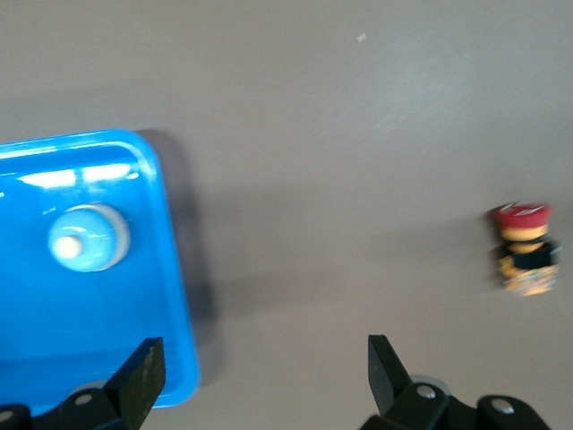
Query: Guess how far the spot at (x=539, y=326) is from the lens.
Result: 0.338 m.
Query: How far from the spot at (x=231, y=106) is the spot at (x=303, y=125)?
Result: 0.067 m.
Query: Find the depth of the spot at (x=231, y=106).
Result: 0.310 m.
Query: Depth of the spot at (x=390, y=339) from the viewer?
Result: 0.346 m.
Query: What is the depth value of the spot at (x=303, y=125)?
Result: 0.311 m.
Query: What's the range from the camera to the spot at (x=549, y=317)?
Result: 0.336 m.
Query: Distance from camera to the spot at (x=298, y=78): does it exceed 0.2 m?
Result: Yes.
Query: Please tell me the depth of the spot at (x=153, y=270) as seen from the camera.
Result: 0.339 m.
